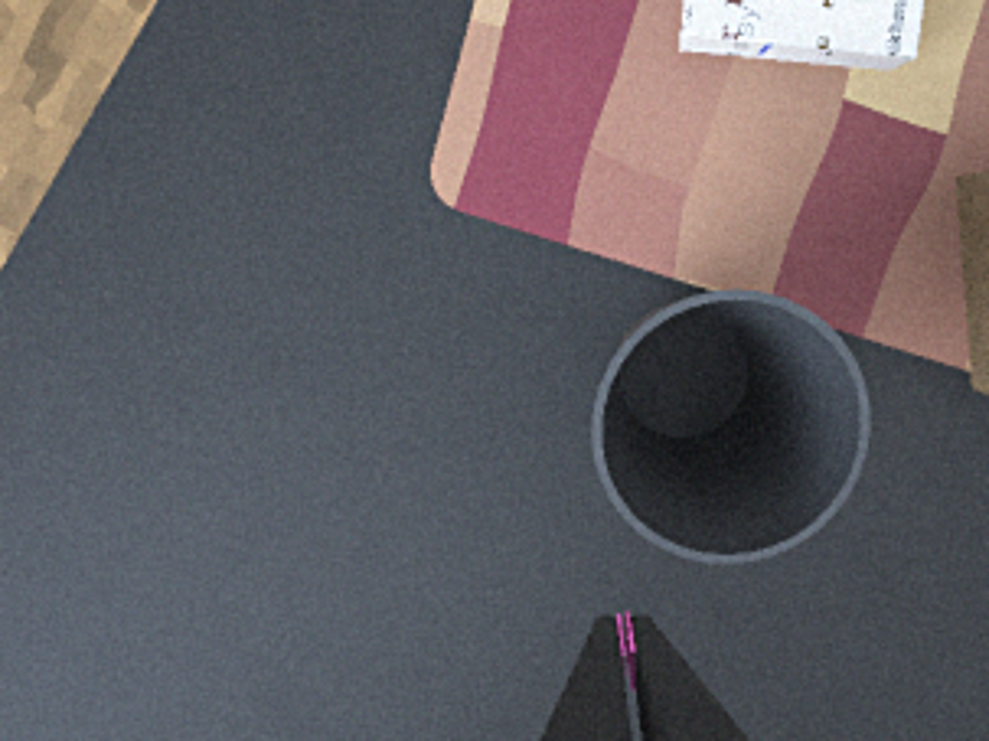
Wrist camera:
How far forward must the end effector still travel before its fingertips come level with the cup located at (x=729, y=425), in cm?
Close to 18.2 centimeters.
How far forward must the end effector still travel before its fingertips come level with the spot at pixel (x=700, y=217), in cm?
Close to 19.4 centimeters.
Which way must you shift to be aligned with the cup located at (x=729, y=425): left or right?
I'd say right.
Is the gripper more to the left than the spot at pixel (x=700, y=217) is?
yep
